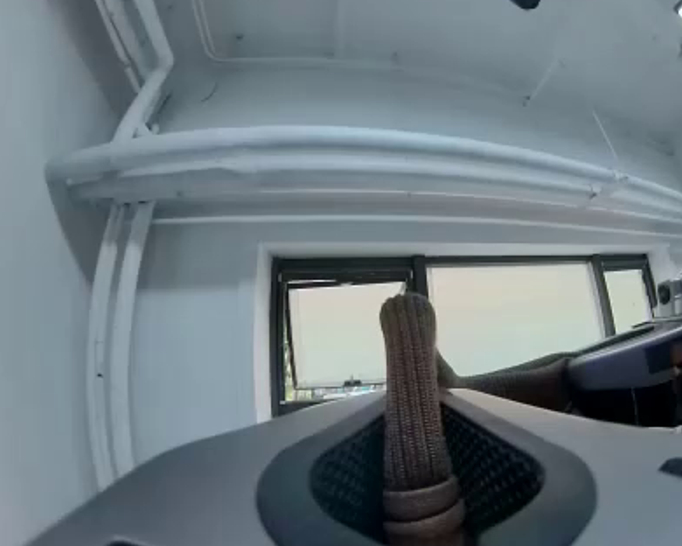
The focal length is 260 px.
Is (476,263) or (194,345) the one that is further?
(476,263)

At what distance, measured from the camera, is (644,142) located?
1.511 m

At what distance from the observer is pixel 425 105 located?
62.04 inches

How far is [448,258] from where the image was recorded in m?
1.721

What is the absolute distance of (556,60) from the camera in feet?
4.003

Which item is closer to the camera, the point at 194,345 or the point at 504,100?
the point at 194,345

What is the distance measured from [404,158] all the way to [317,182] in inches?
16.81

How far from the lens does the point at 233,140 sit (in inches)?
39.56

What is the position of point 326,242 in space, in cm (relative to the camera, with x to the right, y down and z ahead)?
(-8.4, -16.8, 148.2)

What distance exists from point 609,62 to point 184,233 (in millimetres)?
3511

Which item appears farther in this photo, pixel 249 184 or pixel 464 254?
pixel 464 254

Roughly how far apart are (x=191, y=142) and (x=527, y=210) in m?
1.920

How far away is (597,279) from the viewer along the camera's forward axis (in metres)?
1.588

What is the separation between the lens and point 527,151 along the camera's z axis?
964 mm

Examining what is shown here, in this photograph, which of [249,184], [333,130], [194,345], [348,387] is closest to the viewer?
[333,130]

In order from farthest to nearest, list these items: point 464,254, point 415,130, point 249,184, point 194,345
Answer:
point 464,254 > point 415,130 > point 194,345 > point 249,184

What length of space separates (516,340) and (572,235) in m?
0.903

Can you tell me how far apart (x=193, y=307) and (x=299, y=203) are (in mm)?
811

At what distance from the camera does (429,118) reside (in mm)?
1543

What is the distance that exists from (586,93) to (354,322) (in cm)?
297.6

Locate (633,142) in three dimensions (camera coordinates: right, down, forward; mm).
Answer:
(2986, -1430, 1503)

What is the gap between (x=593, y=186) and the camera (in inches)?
40.19

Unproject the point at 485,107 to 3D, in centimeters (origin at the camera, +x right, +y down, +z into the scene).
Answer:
(102.2, -127.4, 158.1)
